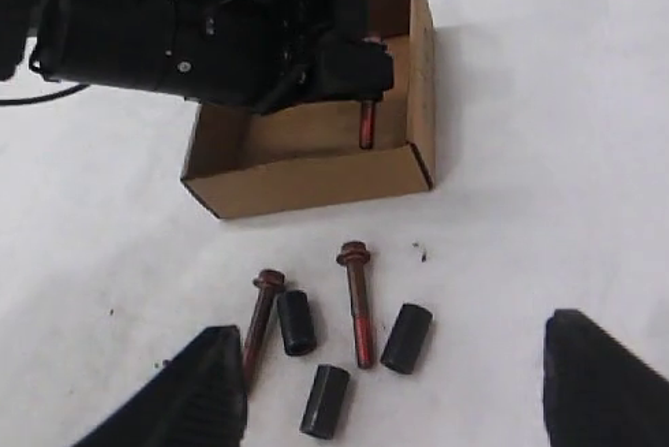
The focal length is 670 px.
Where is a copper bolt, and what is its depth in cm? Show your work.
Pixel: (355, 254)
Opposite edges: (353, 242), (358, 365)
Size in pixels = sqrt((358 - 353)^2 + (365 - 242)^2) = 123 px
Physical size: about 6.8 cm
Distance = focal length * physical size / size in pixels = 670 * 6.8 / 123 = 37.0 cm
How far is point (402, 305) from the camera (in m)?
0.352
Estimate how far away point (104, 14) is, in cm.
28.6
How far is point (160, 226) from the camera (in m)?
0.452
